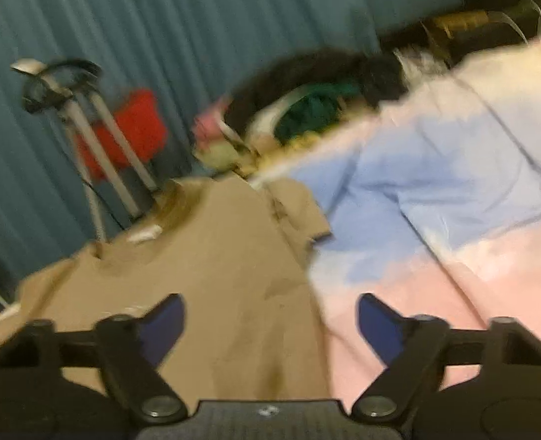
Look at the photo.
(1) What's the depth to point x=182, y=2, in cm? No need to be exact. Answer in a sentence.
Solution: It's about 125 cm away.
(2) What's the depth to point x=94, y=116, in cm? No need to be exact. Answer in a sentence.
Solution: It's about 106 cm away.
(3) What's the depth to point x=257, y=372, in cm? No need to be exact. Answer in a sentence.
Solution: It's about 24 cm away.
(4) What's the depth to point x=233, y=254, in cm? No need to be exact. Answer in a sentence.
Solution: It's about 36 cm away.
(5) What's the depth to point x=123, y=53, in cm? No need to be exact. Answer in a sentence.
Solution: It's about 129 cm away.
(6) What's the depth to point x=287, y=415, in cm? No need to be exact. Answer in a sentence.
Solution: It's about 6 cm away.
